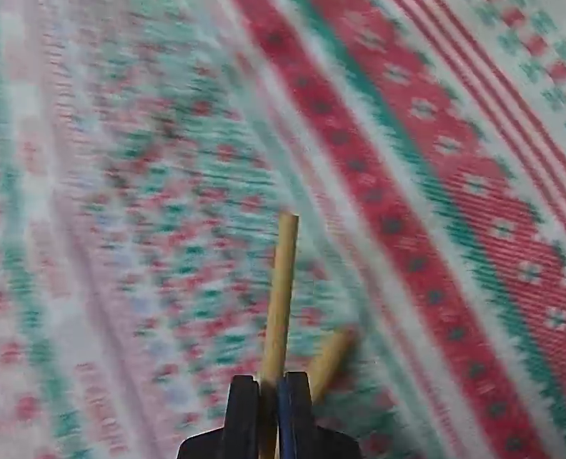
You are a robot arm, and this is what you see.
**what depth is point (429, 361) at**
approximately 13.3 centimetres

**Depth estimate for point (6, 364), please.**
approximately 21.1 centimetres

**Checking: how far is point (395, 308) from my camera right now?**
approximately 13.9 centimetres

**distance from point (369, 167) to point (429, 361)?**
approximately 5.9 centimetres

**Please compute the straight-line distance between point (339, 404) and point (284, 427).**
approximately 4.8 centimetres

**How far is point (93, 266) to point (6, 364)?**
approximately 7.7 centimetres

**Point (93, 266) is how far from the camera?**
approximately 19.2 centimetres

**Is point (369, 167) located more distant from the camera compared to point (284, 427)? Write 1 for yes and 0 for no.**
1

